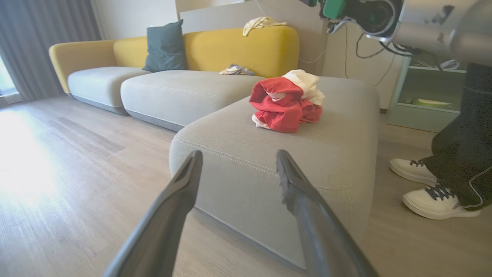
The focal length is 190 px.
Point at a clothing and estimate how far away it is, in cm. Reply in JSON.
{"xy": [284, 104], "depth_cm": 50.0}
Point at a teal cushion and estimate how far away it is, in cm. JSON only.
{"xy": [165, 46], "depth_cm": 161.0}
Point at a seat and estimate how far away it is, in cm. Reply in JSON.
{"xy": [338, 127], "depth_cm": 52.5}
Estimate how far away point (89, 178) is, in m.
0.92
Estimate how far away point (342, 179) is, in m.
0.38
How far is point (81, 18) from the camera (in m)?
2.57
